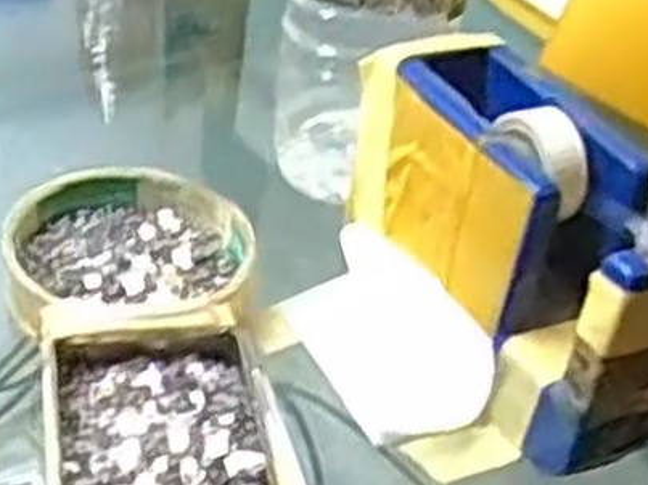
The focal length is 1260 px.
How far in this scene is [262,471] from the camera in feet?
1.15

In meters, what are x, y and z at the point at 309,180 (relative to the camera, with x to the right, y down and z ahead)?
(-0.006, -0.024, 0.499)

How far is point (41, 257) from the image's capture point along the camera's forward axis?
420mm

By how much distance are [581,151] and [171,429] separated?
14.5cm

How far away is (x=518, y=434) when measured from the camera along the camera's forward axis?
1.271 ft

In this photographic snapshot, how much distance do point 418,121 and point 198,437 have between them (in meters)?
0.12

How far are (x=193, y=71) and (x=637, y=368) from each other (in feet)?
2.09

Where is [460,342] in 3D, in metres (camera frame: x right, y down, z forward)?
(0.041, 0.030, 0.382)

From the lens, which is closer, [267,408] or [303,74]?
[267,408]

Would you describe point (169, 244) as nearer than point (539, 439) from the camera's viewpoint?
No

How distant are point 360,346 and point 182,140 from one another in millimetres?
594

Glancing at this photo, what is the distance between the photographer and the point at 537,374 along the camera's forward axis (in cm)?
37.1

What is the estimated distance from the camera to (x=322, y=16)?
457 millimetres

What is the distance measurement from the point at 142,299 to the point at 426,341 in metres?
0.09

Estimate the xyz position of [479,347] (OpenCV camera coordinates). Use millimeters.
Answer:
(46, 31, 379)

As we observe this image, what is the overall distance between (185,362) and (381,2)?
141 millimetres

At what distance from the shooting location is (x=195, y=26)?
3.029ft

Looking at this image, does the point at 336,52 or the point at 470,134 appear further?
the point at 336,52

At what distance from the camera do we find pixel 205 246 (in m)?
0.44

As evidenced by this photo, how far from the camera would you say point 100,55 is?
827 millimetres

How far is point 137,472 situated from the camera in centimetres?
34.4
